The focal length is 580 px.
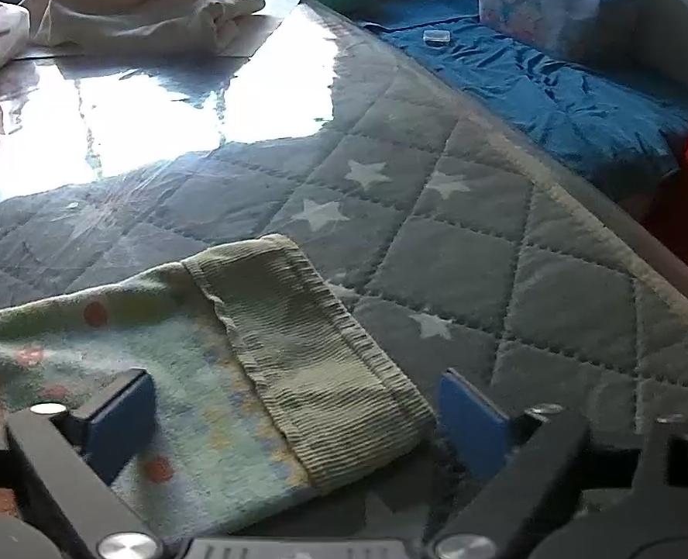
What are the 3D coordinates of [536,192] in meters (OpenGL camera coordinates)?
(0.091, 0.040, -0.258)

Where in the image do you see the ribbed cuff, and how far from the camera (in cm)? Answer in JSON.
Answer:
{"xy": [321, 372], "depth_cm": 17.0}

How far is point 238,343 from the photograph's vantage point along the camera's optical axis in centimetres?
17.7

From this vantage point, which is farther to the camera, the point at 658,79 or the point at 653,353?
the point at 658,79

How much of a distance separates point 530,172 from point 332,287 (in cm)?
13.0

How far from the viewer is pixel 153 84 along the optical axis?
13.95 inches

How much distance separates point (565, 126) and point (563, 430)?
101.3 cm

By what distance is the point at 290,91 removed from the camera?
0.343 m

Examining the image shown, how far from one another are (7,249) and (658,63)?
1.531 m

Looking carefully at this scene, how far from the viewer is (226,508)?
136 millimetres

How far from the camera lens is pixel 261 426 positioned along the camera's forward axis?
0.156 metres

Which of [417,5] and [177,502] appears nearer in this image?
[177,502]

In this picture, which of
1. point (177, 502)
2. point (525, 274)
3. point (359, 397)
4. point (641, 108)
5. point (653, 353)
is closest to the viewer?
point (177, 502)

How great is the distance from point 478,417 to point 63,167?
0.816 ft

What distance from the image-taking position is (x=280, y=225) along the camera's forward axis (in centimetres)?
23.4

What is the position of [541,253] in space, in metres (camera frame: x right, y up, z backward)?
(0.080, 0.009, -0.223)

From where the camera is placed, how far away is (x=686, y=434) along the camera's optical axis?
0.081 meters

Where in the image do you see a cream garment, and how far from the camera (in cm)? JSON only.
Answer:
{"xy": [142, 4], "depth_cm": 43.2}

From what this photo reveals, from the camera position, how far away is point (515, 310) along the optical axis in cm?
19.9
